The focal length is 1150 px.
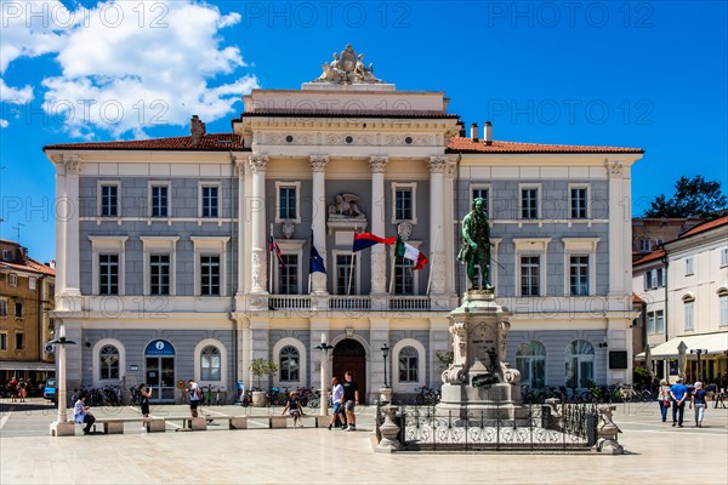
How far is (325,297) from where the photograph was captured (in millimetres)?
56406

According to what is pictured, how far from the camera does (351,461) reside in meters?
26.4

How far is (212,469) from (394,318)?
3235 centimetres

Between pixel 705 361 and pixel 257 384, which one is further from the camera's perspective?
pixel 705 361

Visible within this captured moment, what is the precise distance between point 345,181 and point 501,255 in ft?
28.7

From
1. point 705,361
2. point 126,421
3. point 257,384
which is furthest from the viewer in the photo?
point 705,361

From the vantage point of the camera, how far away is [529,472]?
78.5ft

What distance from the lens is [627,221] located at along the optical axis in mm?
58688

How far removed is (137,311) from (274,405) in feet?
27.0

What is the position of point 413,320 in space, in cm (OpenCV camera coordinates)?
(242, 386, 5688)

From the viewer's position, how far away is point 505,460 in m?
26.6

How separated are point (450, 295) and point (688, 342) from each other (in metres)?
17.9

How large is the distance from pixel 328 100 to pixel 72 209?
13.7 meters

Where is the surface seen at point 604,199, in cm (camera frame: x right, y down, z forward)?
(1229, -220, 5891)

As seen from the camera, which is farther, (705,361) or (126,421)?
(705,361)

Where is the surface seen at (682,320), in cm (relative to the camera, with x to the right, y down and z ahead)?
(1942, 477, 7038)

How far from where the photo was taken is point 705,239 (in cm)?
6638

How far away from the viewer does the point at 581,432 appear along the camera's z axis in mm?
29797

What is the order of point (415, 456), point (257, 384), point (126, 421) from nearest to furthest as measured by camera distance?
point (415, 456) < point (126, 421) < point (257, 384)

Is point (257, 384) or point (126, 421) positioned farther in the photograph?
point (257, 384)

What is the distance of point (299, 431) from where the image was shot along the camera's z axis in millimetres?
37875

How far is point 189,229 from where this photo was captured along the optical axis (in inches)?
2260

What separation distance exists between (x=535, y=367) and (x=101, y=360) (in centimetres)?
2159
